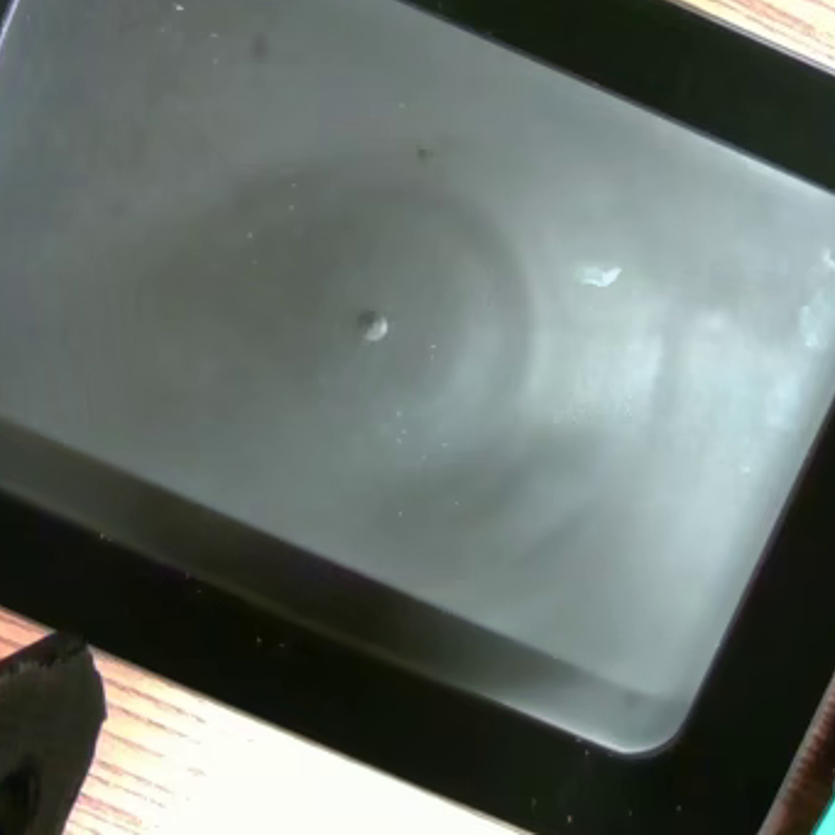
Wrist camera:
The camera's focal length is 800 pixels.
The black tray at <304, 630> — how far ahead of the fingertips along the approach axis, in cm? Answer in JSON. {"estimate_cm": 10.2}
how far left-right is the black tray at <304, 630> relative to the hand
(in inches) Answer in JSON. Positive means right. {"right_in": -1.9}
